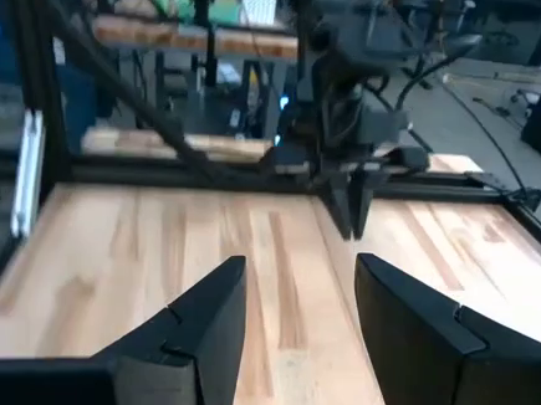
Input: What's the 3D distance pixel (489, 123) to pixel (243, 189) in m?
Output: Roughly 3.75 metres
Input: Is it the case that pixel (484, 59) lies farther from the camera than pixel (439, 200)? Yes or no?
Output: Yes
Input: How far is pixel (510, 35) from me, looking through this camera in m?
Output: Roughly 4.81 metres
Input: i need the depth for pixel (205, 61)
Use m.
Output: Roughly 1.50 metres
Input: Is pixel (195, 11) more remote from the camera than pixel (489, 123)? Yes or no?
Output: No
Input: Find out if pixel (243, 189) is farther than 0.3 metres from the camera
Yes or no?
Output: Yes
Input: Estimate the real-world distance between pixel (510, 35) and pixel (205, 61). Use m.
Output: Roughly 4.78 metres
